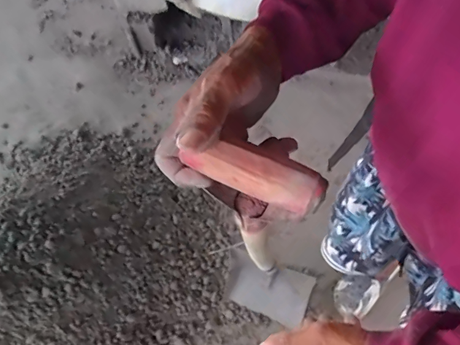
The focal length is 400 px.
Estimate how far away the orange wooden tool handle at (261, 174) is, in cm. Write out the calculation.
Endpoints: (180, 151), (313, 211)
Physical size ≈ 10.4 cm
Size in the image = √((313 - 180)² + (211 - 151)²) = 146 px
Distance = focal length × physical size / size in the image = 400 × 10.4 / 146 = 28.5 cm
